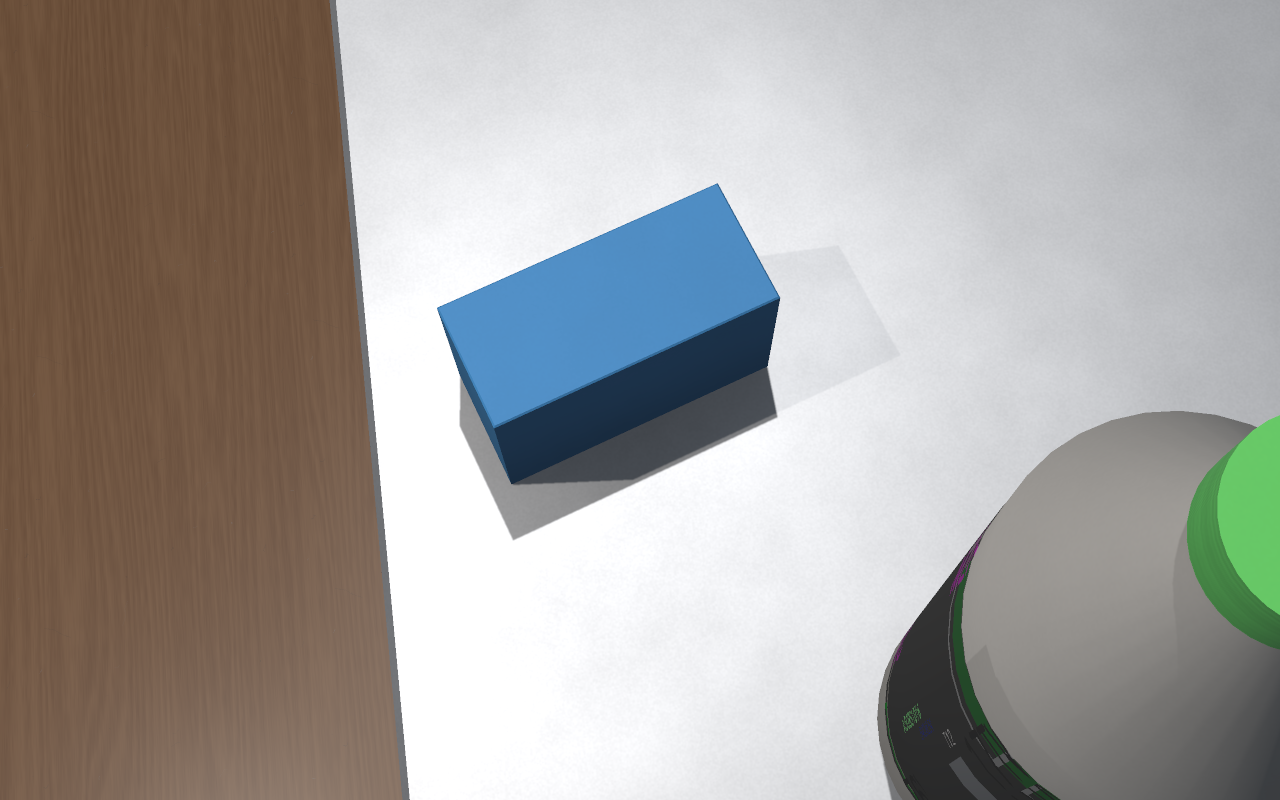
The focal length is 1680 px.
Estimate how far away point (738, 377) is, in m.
0.425
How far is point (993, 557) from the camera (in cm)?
27.2
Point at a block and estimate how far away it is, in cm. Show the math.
Location: (613, 332)
Edge pixels: (470, 397), (761, 263)
Size in pixels = √((761 − 470)² + (397 − 263)²) = 320 px
Actual size ≈ 7.3 cm
Distance from the camera = focal length × actual size ÷ size in pixels = 1680 × 7.3 ÷ 320 = 38.3 cm
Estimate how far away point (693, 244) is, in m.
0.388
